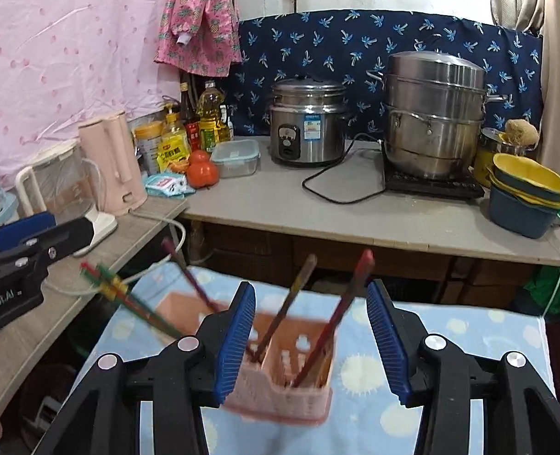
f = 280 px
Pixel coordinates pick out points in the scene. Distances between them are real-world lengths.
Length of the straight line joining the spot at pixel [310, 324] and the spot at pixel [442, 296]?
26.0 inches.
I want to know how far the spot at pixel [383, 306] is from the spot at pixel [227, 318].
2.2 inches.
please estimate depth for the spot at pixel [227, 318]
3.6 inches.
